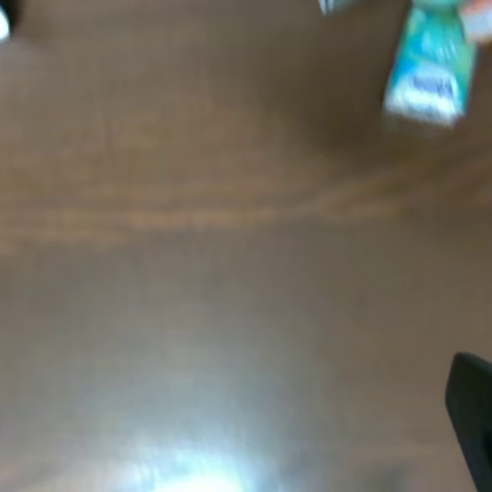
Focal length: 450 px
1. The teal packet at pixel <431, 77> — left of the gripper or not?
no
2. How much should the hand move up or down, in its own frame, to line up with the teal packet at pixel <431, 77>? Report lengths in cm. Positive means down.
-4.9
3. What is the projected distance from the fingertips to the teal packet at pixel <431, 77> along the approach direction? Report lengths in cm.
27.1
